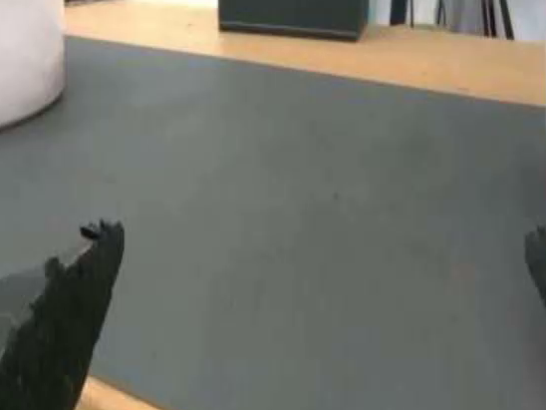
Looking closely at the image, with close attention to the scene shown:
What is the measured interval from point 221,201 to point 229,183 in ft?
0.076

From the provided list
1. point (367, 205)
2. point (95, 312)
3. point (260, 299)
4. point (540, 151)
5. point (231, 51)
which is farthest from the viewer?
point (231, 51)

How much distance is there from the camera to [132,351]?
227 millimetres

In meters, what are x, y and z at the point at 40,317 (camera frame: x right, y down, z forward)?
(-0.042, 0.016, 0.089)

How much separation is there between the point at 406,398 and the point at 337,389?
1.15 inches

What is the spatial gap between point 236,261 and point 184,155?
5.25 inches

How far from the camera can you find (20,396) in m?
0.082

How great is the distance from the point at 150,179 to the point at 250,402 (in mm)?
194

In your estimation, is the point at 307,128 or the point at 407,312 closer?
the point at 407,312

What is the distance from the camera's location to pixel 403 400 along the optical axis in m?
0.202

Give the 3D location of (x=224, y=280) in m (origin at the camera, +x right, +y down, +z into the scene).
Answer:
(-0.026, 0.032, 0.268)

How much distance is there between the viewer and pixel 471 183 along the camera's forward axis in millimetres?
352

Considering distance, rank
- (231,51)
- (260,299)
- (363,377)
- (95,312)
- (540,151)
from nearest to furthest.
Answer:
(95,312) → (363,377) → (260,299) → (540,151) → (231,51)

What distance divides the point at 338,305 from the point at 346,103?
0.851 feet

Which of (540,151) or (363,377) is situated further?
(540,151)

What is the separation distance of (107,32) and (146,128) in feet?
1.090

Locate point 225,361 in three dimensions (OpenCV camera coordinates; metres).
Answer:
(-0.021, 0.054, 0.222)

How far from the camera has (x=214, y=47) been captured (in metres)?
0.655

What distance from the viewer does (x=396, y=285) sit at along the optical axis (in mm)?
263

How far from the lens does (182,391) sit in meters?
0.209

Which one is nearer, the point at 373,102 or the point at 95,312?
the point at 95,312

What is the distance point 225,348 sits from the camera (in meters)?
0.228

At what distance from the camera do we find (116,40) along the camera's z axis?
2.237 feet
